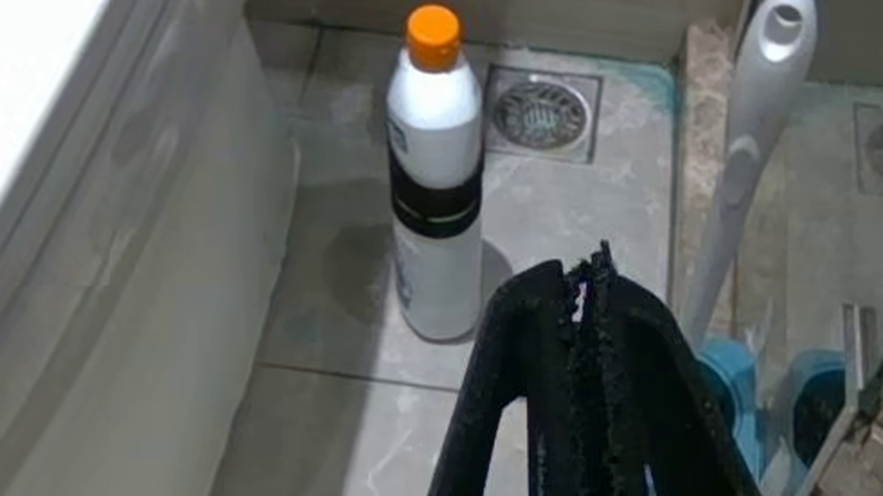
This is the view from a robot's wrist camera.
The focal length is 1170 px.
the floor drain distance from viewpoint (centimetres): 103.1
the cleaner camera distance (centimetres): 74.7
measured distance the floor drain to the cleaner (centimetres): 31.6
